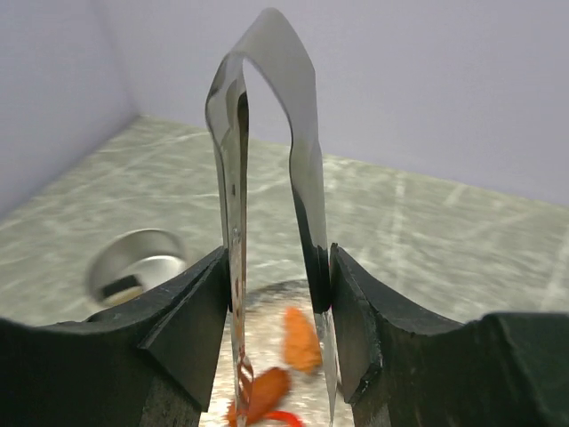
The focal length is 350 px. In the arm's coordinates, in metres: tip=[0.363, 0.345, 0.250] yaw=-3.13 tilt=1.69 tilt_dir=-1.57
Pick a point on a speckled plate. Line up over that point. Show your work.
Speckled plate: pixel (268, 302)
Going straight down, the gripper lands at: (307, 424)
Error right in the image ≈ -0.040 m
Error up in the image ≈ 0.115 m
Image right, in the arm's axes = (cos(yaw), sin(yaw)) = (cos(-3.13), sin(-3.13)) = (-1.000, -0.012)
Image up, in the arm's axes = (-sin(yaw), cos(yaw)) = (0.012, -1.000)
Move = error right * image right + error up * image up = -0.040 * (-1.000, -0.012) + 0.115 * (0.012, -1.000) = (0.041, -0.115) m
Target = tip + move = (0.363, 0.345) + (0.041, -0.115) = (0.404, 0.230) m
Length of the move = sqrt(0.041^2 + (-0.115)^2) = 0.122 m
Lined up to begin with (within 0.02 m)? 0.122 >= 0.02, so no
